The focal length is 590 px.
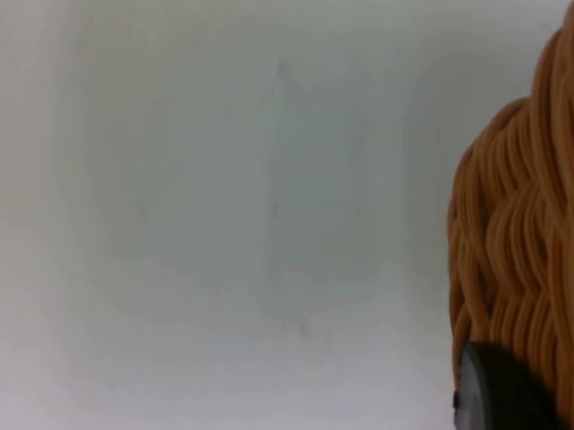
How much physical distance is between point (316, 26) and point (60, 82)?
137 millimetres

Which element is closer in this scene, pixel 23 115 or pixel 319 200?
pixel 23 115

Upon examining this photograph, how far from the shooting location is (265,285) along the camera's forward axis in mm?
294

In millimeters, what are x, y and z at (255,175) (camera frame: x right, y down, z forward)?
(-16, -20, 299)

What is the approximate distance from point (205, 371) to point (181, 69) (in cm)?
14.5

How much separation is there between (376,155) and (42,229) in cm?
17.5

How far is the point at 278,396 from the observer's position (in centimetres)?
28.9

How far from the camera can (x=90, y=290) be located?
0.262 m

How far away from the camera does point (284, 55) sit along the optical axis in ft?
1.034

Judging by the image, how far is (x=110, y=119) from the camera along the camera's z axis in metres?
0.275

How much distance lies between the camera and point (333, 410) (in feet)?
0.983

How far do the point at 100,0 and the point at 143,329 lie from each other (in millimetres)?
153

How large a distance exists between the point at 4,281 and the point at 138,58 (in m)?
0.117

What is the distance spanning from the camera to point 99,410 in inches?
10.10

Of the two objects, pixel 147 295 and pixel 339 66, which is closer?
pixel 147 295

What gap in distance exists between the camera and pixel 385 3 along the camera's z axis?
344 millimetres

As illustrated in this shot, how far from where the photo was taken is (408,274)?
1.076 ft

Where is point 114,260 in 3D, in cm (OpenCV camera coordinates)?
(-7.7, 2.0, 26.7)

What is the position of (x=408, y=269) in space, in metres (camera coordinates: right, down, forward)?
(0.067, 0.030, 0.328)

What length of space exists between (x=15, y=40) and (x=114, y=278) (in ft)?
0.368

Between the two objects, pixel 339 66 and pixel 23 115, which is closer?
pixel 23 115
